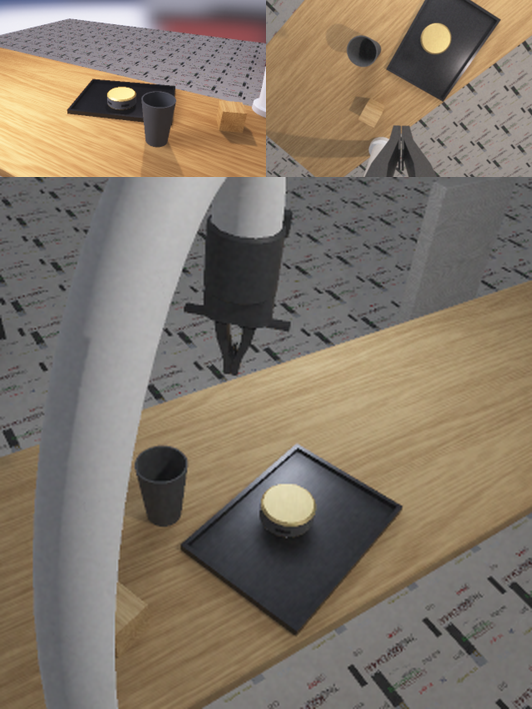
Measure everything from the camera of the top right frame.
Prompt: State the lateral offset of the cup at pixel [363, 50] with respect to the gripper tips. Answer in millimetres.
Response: 117 millimetres left

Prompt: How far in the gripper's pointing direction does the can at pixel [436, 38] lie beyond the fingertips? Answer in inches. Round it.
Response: around 12 inches

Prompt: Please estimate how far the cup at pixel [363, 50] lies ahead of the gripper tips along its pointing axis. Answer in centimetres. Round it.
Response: around 32 centimetres

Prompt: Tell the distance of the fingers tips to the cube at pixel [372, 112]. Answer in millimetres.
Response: around 330 millimetres

